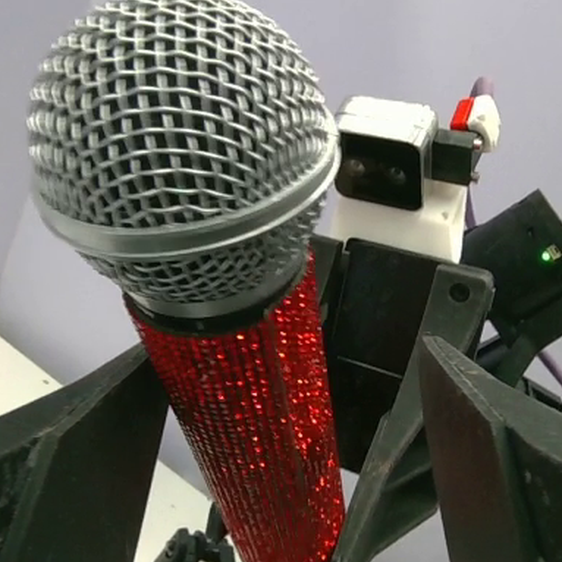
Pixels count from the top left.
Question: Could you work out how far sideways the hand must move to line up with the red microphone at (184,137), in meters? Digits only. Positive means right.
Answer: -0.012

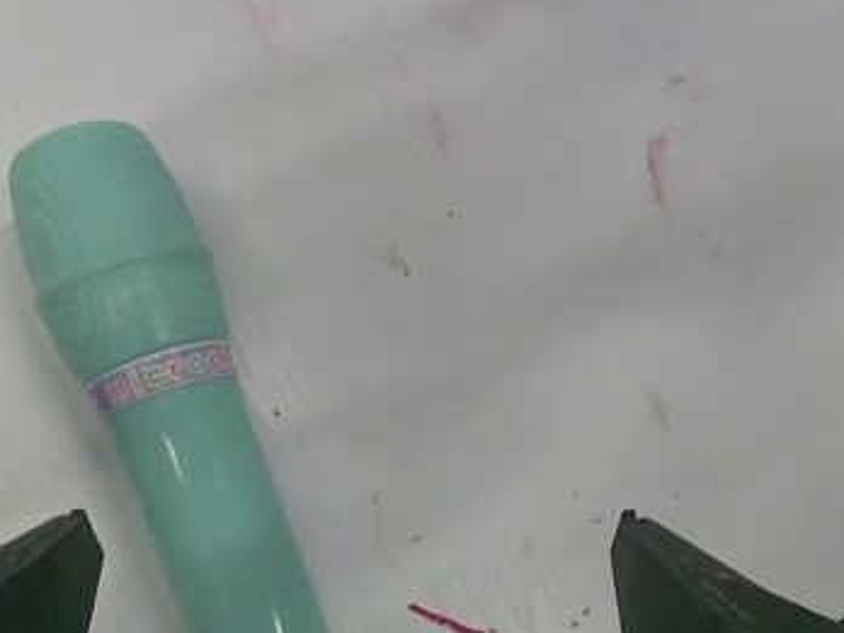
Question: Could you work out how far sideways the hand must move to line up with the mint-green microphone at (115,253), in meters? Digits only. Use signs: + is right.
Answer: -0.059

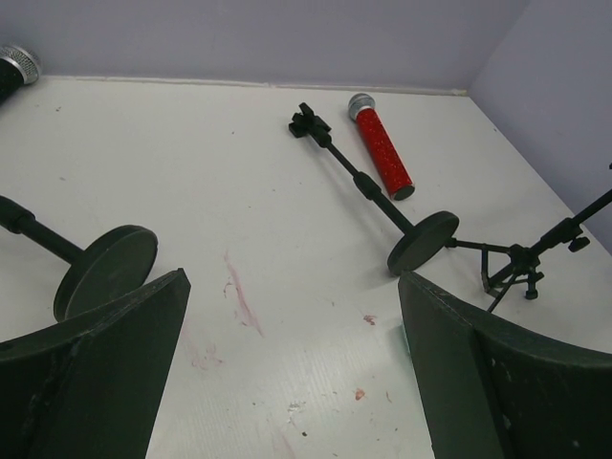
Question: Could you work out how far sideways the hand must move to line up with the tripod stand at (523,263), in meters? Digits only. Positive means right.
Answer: +0.282

